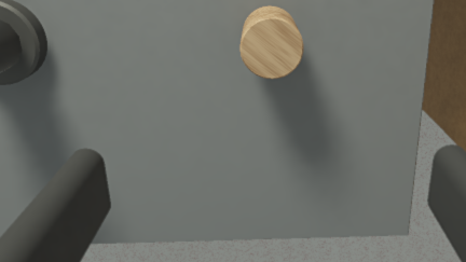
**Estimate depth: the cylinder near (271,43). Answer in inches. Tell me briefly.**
I'd say 15.0 inches.

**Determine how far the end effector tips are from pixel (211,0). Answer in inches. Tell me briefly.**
Around 14.0 inches, I'd say.

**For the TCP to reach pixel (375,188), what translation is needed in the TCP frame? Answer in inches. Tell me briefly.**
Roughly 5.2 inches right, 9.4 inches down and 13.7 inches forward.

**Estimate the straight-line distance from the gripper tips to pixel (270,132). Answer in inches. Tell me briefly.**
Something like 15.1 inches.

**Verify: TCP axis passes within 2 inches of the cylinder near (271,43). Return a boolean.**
true

